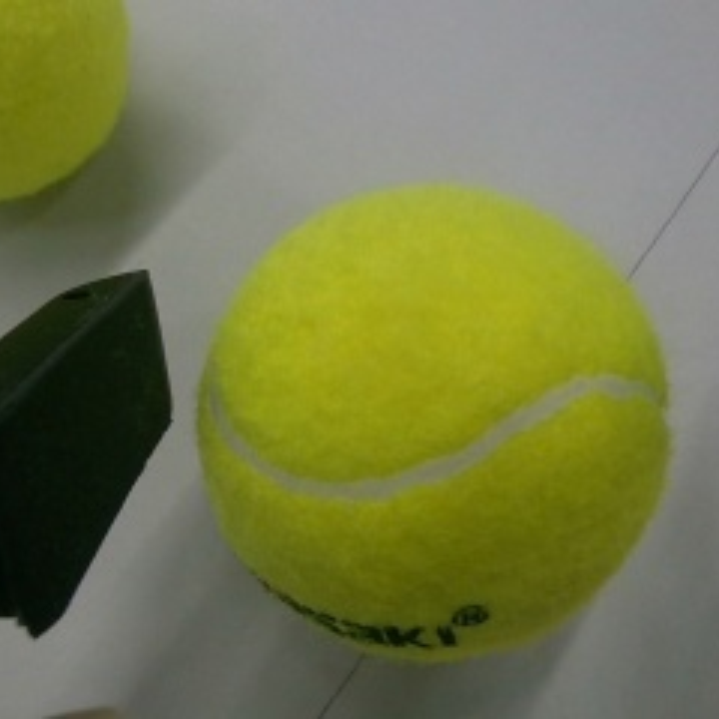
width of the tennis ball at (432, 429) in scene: 0.06 m
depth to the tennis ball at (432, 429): 0.07 m
